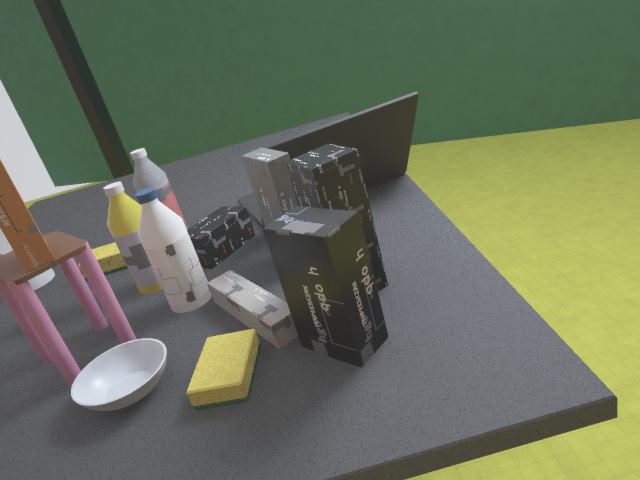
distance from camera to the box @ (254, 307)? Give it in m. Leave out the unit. 0.70
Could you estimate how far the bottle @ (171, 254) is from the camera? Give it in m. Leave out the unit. 0.78
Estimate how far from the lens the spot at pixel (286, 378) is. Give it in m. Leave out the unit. 0.62
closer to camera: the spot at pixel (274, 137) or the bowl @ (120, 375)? bowl @ (120, 375)
